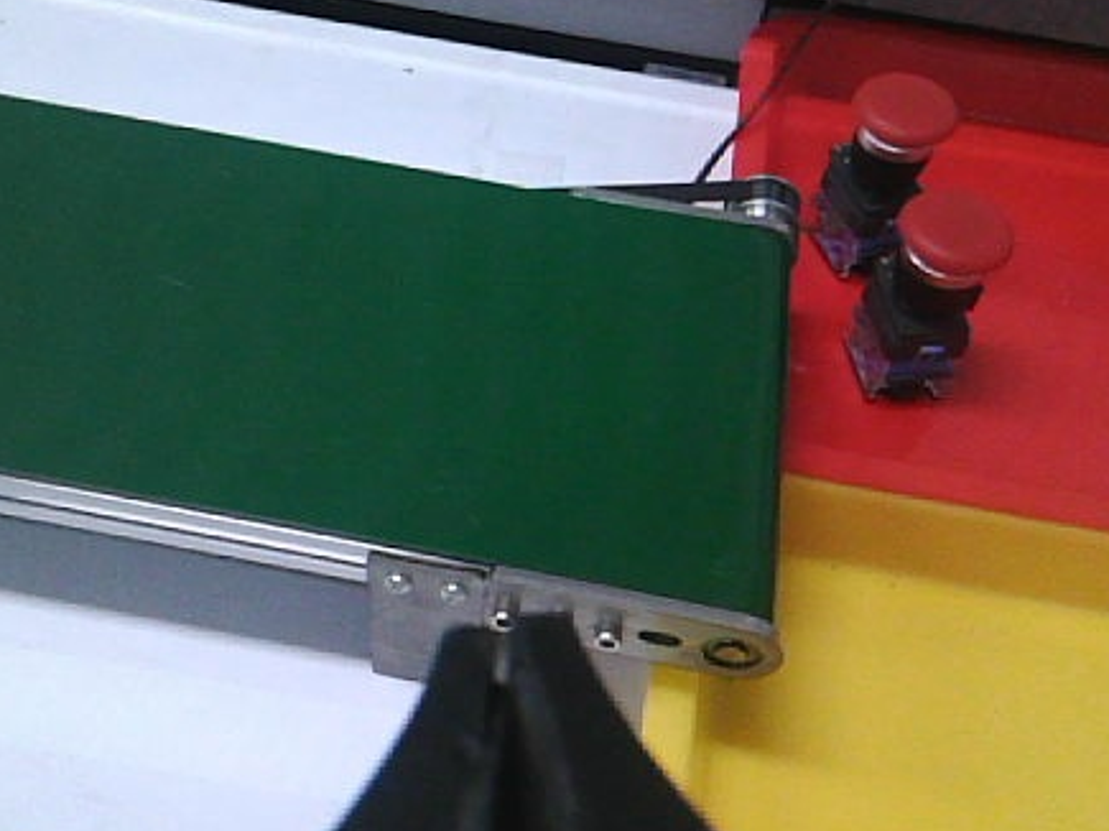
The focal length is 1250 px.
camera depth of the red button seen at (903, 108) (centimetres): 45.8
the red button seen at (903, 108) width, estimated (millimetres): 35
